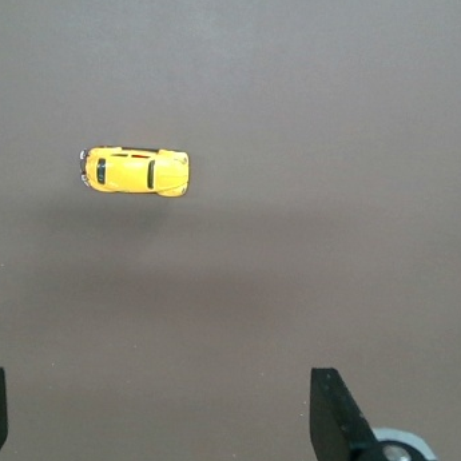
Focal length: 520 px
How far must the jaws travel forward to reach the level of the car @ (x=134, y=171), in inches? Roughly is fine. The car @ (x=134, y=171) is 14 inches ahead.
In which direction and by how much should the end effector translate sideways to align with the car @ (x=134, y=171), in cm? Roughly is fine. Roughly 5 centimetres left for the car @ (x=134, y=171).
